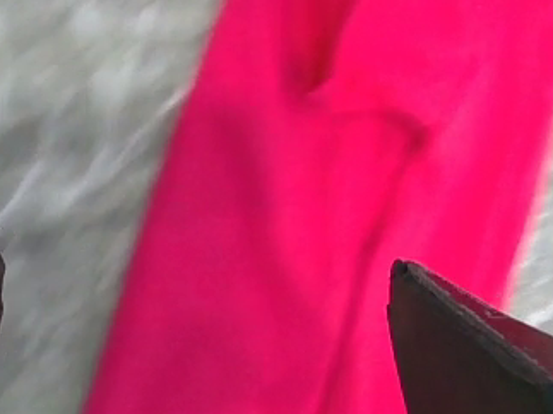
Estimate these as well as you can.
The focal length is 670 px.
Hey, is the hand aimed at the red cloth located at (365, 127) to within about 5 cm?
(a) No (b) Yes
a

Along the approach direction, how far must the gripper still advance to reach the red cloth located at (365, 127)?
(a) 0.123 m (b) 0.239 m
a

